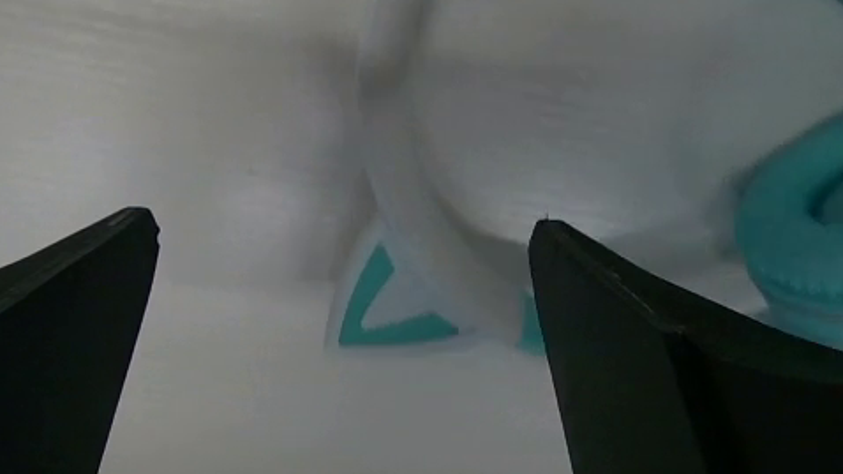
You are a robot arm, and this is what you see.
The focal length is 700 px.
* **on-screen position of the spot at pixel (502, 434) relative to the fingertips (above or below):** below
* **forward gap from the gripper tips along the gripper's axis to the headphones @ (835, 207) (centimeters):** 3
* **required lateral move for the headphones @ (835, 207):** right
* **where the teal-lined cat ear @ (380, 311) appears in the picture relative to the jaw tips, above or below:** below
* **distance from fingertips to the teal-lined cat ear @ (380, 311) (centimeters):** 7
